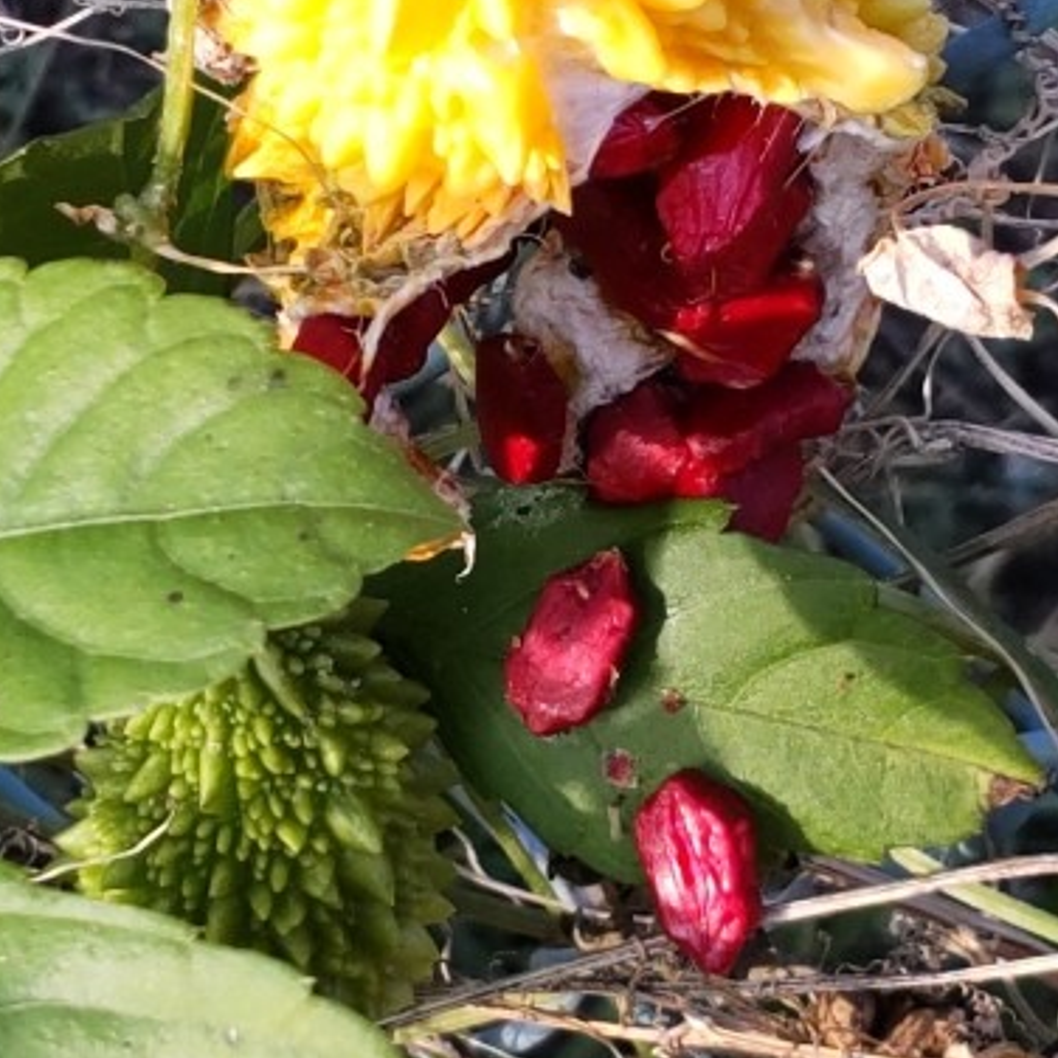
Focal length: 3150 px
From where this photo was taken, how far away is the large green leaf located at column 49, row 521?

The depth is 27.4 cm.

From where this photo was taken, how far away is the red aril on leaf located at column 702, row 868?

The depth is 29.7 cm.

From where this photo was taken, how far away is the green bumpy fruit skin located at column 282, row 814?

The depth is 29.1 cm.

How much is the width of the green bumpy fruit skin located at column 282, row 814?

Close to 3.6 cm.

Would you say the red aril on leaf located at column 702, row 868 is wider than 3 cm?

no

